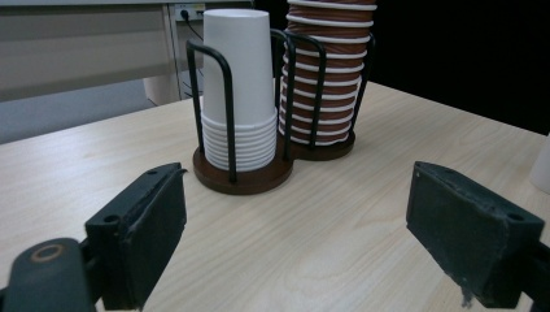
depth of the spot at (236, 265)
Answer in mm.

203 mm

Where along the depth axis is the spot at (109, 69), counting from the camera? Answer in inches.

54.5 in

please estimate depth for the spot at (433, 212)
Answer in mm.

84 mm

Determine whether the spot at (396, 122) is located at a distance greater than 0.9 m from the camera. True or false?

false

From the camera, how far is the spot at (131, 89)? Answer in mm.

2229 mm

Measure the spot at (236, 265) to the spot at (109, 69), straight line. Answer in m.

1.510 m

